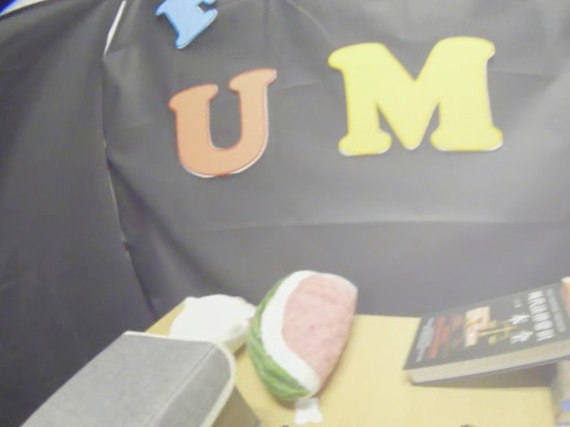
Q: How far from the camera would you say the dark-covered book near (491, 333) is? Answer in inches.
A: 15.2
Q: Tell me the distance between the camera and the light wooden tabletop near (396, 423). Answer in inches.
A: 13.6
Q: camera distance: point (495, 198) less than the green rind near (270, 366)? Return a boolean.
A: false
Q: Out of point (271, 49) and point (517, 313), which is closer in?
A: point (517, 313)
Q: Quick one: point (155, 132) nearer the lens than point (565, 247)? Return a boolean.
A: false
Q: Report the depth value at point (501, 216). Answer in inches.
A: 24.1
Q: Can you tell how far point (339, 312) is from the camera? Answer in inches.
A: 21.1
